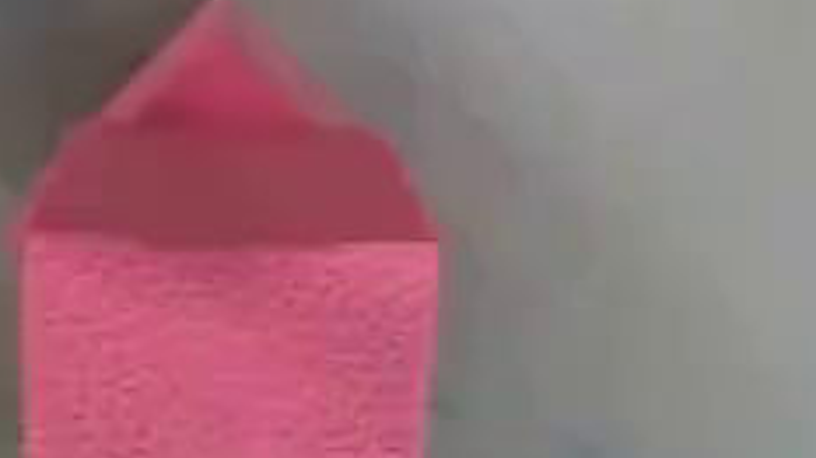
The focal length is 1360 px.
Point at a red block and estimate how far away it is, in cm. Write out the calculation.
Position in the image: (225, 242)
Opposite edges: (24, 297), (434, 308)
Size in pixels = sqrt((434 - 24)^2 + (308 - 297)^2) = 410 px
Actual size ≈ 5.8 cm
Depth = focal length * actual size / size in pixels = 1360 * 5.8 / 410 = 19.2 cm
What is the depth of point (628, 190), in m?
0.32
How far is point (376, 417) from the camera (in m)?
0.20
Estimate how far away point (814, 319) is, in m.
0.32
